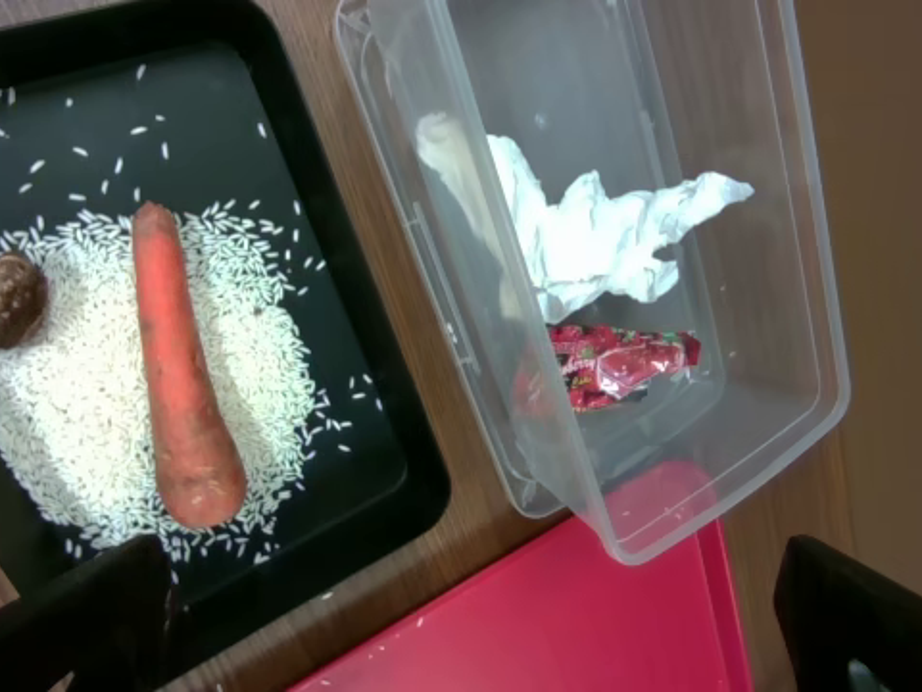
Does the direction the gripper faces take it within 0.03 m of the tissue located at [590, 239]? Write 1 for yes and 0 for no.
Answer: 0
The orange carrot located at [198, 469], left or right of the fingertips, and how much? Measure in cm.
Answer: Maybe 12.3 cm to the left.
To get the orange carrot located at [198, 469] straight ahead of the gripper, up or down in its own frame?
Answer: It's down in the gripper's frame.
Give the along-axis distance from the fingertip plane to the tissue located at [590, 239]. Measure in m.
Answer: 0.254 m along the approach axis.
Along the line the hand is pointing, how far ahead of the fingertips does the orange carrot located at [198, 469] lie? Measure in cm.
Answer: 15.0 cm or so.
